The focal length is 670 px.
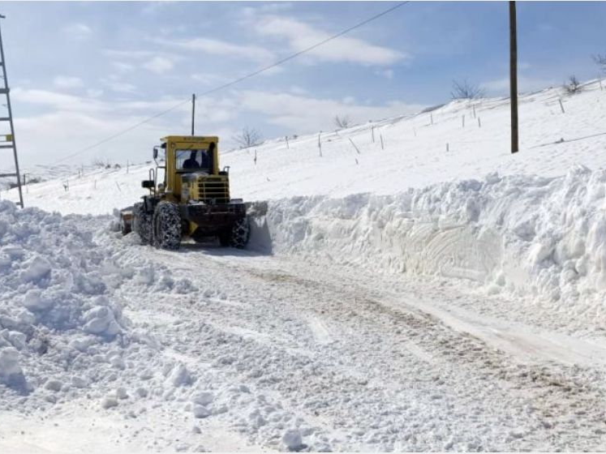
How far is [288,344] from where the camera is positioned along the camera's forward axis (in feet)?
23.9

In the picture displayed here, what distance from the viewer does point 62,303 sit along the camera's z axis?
23.6ft

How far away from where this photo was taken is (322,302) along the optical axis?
9.59m

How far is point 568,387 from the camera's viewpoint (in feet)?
19.1

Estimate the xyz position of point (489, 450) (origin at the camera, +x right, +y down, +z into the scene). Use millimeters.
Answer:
(1275, 1527, 4545)

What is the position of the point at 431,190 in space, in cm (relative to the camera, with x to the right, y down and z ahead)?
(257, -74, 1327)

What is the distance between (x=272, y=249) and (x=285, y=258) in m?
1.34

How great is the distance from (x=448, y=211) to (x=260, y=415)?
26.3 ft

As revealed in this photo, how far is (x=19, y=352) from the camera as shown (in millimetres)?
6065

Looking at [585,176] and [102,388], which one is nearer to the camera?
[102,388]

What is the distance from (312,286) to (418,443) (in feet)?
21.0

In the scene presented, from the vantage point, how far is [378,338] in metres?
7.57

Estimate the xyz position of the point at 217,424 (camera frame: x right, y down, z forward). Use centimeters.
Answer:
(-64, 146, 496)

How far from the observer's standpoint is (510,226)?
10.8 meters

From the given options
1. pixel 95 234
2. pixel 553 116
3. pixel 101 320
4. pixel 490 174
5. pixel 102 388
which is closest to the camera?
pixel 102 388

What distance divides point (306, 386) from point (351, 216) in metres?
9.37

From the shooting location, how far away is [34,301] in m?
7.11

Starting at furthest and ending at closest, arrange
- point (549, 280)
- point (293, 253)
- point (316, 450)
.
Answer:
point (293, 253) > point (549, 280) > point (316, 450)

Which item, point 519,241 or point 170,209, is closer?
point 519,241

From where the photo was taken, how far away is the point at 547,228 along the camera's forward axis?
10.0 metres

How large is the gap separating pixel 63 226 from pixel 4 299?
16.4 feet

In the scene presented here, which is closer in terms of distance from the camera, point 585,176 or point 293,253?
point 585,176

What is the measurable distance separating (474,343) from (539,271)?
287 cm
